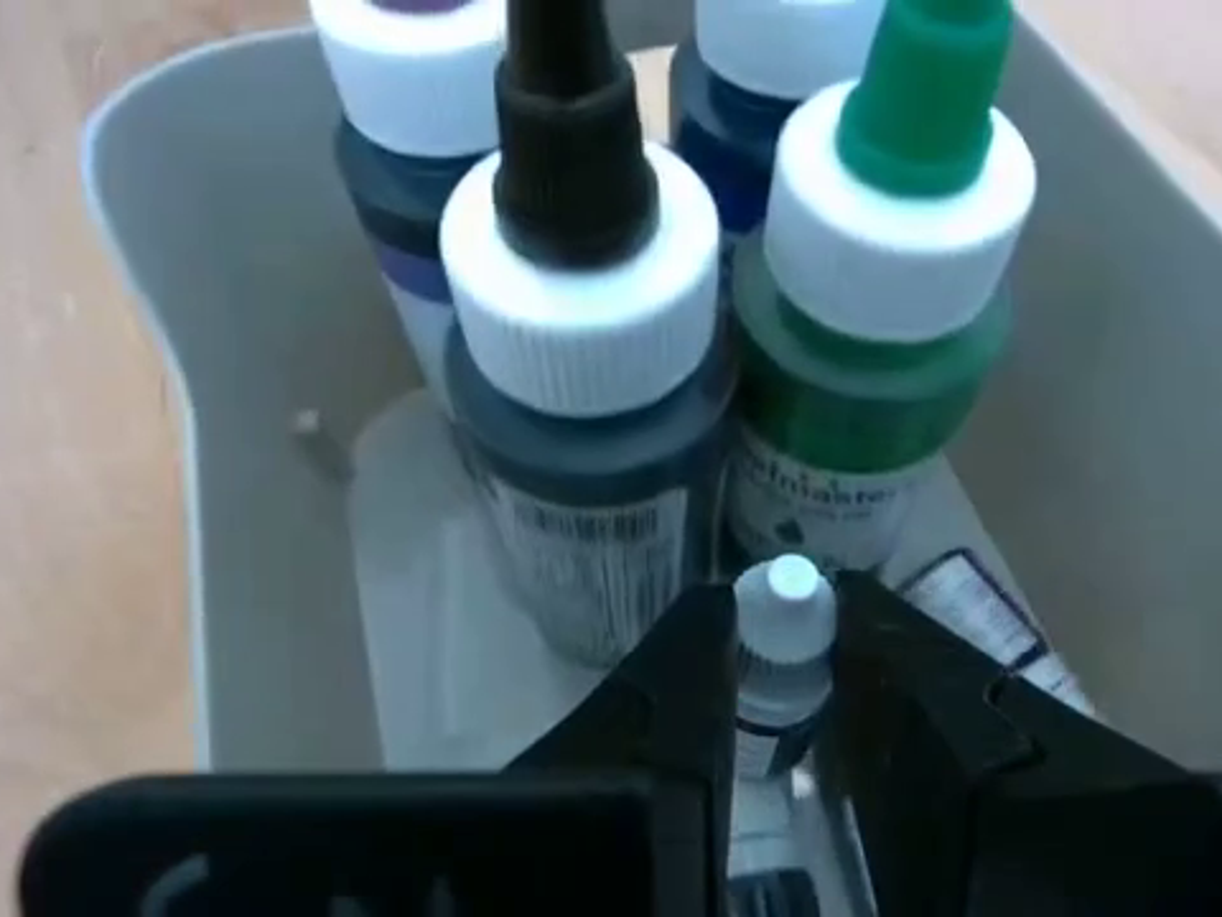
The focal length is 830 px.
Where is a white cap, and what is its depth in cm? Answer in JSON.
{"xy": [887, 263], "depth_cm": 7.9}
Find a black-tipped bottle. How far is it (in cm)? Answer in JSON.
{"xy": [581, 225], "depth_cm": 7.0}
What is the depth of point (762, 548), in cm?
13.0
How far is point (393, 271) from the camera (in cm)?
11.5
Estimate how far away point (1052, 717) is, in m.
0.068
